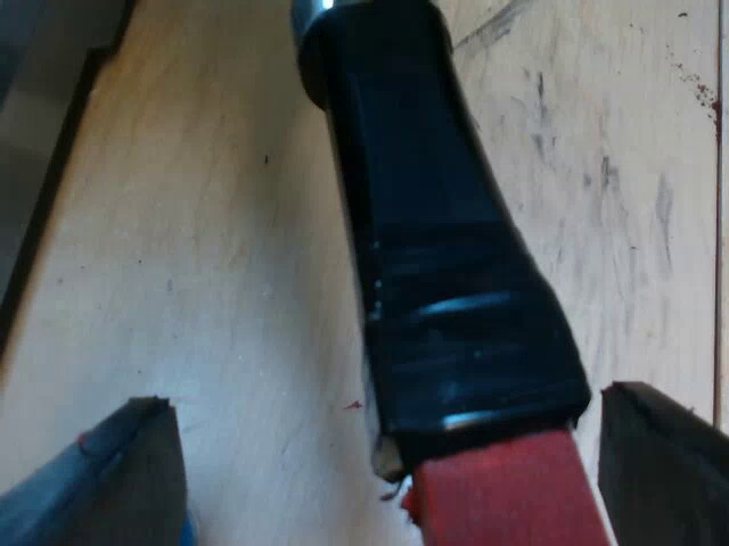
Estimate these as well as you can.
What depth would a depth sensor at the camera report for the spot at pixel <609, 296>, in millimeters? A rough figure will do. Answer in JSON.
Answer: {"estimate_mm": 250}
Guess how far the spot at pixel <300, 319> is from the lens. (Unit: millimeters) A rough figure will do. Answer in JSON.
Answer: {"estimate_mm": 246}
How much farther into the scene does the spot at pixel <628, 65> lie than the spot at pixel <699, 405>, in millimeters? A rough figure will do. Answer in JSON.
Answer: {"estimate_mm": 47}
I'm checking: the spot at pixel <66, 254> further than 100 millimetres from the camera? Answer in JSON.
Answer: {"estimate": true}
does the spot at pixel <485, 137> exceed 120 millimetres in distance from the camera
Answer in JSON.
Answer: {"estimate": true}
